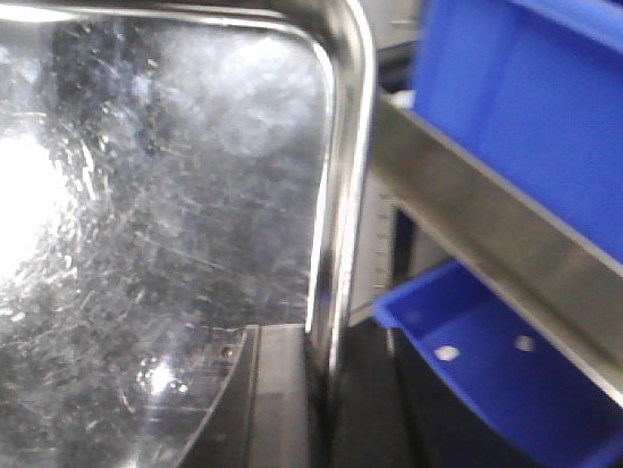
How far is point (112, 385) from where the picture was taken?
0.154 m

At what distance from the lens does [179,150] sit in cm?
14.8

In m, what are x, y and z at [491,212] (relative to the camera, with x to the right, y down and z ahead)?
(0.153, -0.018, 0.473)

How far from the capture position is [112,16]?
0.154 m

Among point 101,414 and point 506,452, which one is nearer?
point 506,452

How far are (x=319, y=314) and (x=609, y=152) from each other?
32.1 centimetres

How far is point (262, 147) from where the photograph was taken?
15.0 cm

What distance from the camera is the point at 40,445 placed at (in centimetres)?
15.6

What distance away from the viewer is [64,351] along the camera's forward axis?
0.154 meters

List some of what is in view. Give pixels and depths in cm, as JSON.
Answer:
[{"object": "shelf", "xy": [496, 233], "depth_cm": 47.8}]

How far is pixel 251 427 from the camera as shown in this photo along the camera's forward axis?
86 millimetres

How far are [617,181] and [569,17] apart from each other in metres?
0.112

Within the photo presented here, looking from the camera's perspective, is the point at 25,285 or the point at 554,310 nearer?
the point at 25,285

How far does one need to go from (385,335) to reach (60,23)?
0.124 metres

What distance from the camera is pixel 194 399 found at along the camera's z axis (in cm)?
15.5

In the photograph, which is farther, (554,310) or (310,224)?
(554,310)

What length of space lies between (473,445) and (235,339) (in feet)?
0.308

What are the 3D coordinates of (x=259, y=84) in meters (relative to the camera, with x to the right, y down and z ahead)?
(-0.014, -0.039, 0.146)
